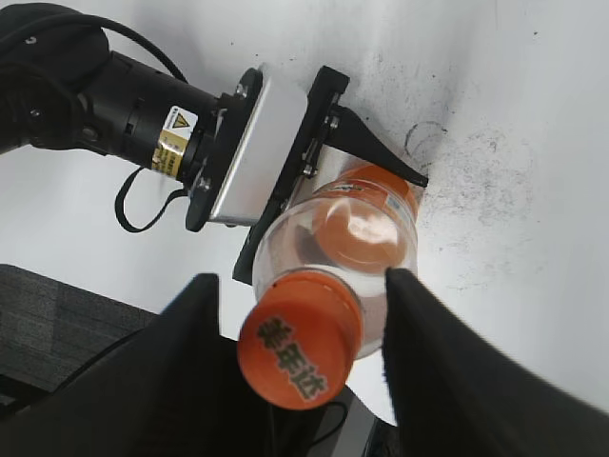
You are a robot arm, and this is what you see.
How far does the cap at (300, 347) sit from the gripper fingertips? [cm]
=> Estimated at 1.7 centimetres.
